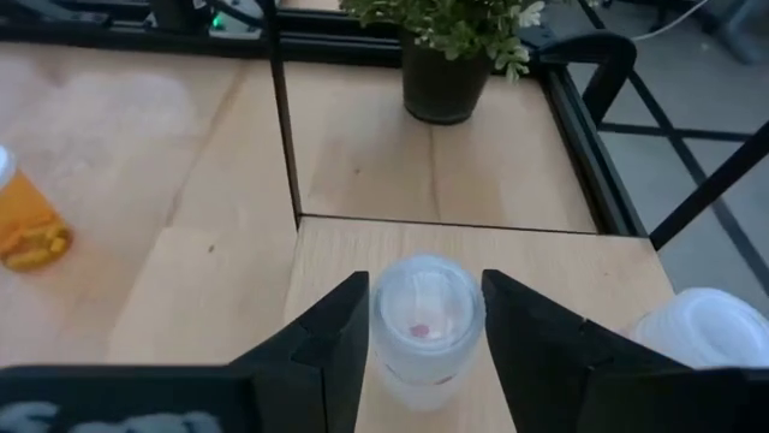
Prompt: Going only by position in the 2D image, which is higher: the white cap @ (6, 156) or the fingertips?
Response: The white cap @ (6, 156) is higher in the 2D image.

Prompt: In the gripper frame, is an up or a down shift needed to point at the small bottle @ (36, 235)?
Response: For pointing at the small bottle @ (36, 235), the required vertical shift in the gripper's own frame is down.

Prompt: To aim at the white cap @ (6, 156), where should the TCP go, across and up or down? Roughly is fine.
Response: Aiming the tool tip at the white cap @ (6, 156) without moving forward requires 21 cm to the left and 2 cm up.

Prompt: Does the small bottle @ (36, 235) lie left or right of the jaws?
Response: Relative to the end effector, the small bottle @ (36, 235) falls on the left.

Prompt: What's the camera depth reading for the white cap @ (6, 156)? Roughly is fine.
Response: The white cap @ (6, 156) sits 20 cm from the camera.

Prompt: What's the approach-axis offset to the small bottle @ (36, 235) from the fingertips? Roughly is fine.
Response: In the pointing direction, the distance still to close between the jaws and the small bottle @ (36, 235) is 11 cm.

